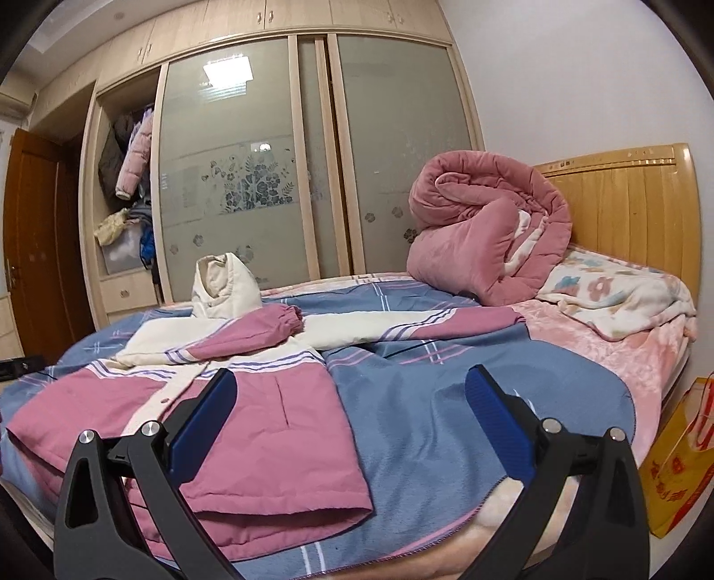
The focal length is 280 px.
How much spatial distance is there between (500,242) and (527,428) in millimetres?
773

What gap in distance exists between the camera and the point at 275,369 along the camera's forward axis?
1.332ft

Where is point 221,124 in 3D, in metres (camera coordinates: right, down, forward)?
(-0.665, -0.833, 1.079)

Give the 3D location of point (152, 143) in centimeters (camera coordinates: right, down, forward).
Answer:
(-105.9, -77.3, 99.9)

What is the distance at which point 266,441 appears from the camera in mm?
240

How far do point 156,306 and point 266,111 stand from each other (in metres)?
1.179

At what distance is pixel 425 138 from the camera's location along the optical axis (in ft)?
4.216

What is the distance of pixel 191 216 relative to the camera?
1.141 meters

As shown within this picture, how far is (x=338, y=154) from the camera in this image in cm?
124.9

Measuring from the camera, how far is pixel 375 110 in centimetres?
121.1

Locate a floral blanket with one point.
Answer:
[620,299]

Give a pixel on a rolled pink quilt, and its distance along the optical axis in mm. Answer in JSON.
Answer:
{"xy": [486, 227], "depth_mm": 741}

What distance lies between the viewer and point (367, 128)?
122.4 cm

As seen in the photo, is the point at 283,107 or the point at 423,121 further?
the point at 423,121

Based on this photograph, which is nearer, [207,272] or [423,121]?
[207,272]

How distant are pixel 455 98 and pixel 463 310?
144.1 cm

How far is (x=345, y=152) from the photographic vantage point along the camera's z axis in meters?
1.230

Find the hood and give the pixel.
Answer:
(225, 285)

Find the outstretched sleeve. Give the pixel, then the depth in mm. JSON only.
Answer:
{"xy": [424, 325], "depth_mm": 500}

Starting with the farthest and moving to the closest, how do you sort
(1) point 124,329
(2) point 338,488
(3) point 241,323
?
(1) point 124,329, (3) point 241,323, (2) point 338,488

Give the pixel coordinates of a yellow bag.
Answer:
(678, 464)

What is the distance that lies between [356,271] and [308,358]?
0.946 metres

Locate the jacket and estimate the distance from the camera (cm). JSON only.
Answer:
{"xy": [277, 420], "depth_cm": 27.7}
